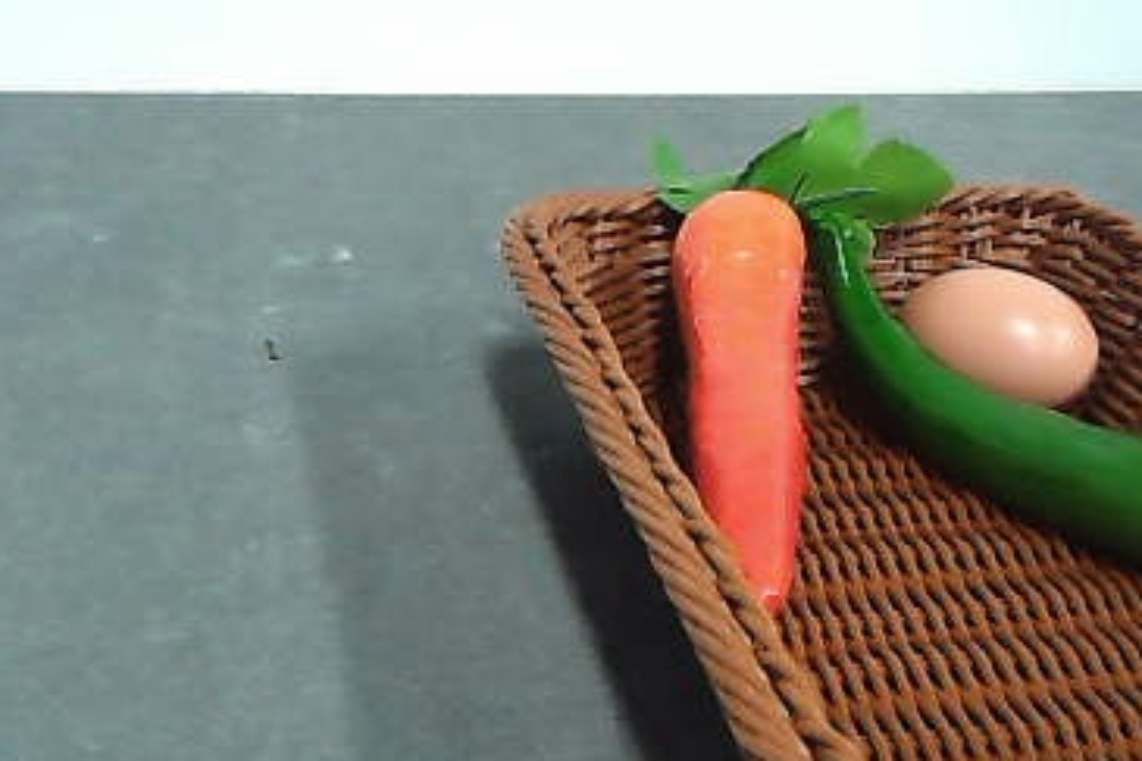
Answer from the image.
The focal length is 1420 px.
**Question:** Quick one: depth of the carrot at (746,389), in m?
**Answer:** 0.364

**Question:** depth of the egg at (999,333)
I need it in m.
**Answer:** 0.410

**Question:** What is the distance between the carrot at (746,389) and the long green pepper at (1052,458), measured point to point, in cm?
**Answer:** 8.2

